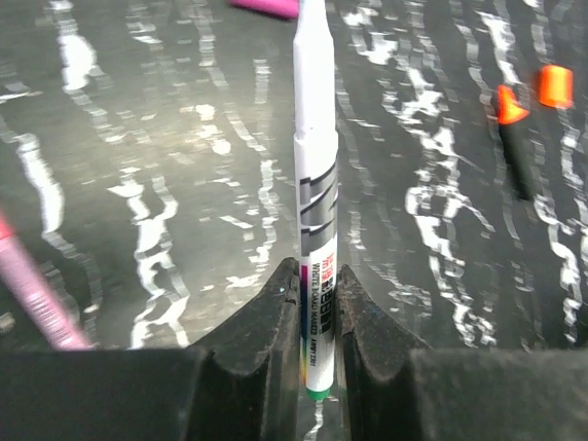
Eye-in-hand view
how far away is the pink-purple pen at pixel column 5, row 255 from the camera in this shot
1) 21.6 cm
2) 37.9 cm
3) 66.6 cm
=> 1
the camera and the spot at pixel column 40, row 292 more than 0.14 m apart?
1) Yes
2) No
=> 1
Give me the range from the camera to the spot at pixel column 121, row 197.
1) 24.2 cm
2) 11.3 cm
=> 1
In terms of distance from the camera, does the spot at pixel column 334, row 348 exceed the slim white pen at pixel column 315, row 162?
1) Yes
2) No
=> 1
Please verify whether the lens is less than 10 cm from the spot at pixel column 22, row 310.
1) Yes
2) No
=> 2
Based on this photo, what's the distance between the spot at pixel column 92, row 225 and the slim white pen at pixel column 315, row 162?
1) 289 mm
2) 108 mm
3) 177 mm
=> 3
